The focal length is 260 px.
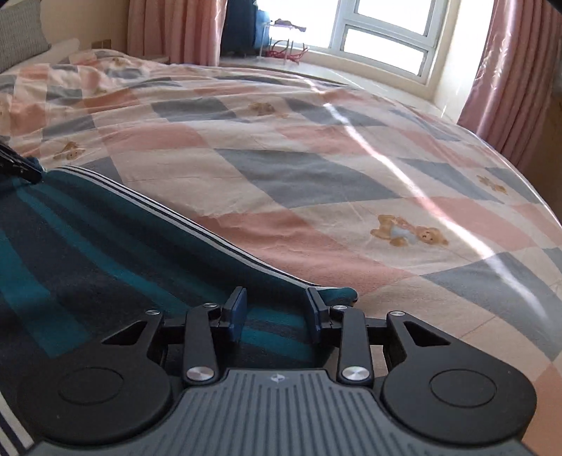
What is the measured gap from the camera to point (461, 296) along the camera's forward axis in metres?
0.157

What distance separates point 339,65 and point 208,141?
1858 millimetres

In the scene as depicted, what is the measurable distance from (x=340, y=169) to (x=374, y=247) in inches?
6.12

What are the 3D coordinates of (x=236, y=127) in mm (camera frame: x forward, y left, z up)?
(385, 72, 180)

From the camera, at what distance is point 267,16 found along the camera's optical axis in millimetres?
1369

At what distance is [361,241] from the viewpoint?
0.732 ft

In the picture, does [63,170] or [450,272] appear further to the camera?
[63,170]

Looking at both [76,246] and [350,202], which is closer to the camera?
[76,246]

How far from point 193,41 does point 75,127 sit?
1.172 metres

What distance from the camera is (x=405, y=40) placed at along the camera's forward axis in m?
1.432

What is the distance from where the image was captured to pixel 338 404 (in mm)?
47

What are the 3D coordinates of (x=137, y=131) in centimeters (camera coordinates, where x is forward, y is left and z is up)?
(34.3, 22.8, 17.2)

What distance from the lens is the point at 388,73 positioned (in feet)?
5.288

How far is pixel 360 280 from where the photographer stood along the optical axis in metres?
0.177

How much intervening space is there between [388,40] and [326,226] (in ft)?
7.096

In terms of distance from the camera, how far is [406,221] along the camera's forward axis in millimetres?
255

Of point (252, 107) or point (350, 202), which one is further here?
point (252, 107)

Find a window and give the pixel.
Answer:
(387, 35)
